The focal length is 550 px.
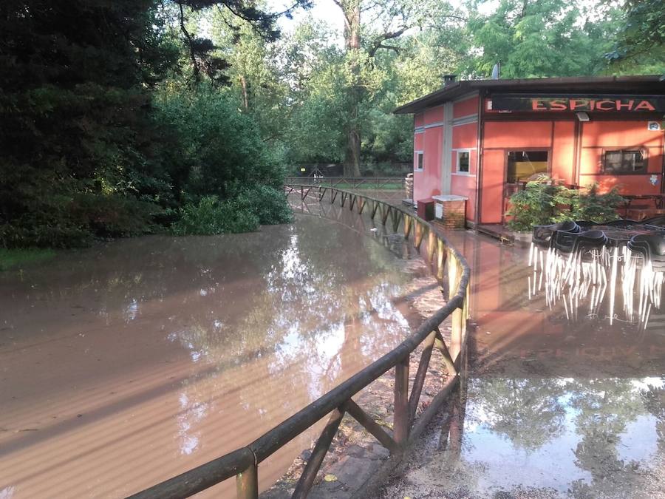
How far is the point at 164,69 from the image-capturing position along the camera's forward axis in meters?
15.4

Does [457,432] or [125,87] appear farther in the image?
[125,87]

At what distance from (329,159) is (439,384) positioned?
3812cm

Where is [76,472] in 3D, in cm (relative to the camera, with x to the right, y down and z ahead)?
(-182, 158, 390)

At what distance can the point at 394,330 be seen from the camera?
703cm

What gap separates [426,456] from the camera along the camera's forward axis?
144 inches

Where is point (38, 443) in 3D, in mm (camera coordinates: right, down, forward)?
(-2289, 1505, 4273)

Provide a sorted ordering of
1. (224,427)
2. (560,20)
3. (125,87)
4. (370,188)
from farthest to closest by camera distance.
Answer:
1. (370,188)
2. (560,20)
3. (125,87)
4. (224,427)

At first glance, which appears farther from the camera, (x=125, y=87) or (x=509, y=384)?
(x=125, y=87)

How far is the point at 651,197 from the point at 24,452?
47.2ft

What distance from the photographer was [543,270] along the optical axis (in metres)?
9.63

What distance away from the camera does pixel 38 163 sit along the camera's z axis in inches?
439

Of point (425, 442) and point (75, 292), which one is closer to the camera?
point (425, 442)

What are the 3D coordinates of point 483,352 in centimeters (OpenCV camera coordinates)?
(157, 107, 571)

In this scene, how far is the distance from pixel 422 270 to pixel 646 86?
7998mm

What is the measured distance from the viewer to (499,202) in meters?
14.4

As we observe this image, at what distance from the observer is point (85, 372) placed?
5719 mm

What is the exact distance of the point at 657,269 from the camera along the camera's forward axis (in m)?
7.47

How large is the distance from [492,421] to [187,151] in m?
14.5

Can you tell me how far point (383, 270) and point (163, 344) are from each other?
5.15 meters

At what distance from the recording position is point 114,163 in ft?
46.4

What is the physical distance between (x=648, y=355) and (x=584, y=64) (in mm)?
26514

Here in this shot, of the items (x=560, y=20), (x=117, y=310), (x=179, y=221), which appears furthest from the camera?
(x=560, y=20)
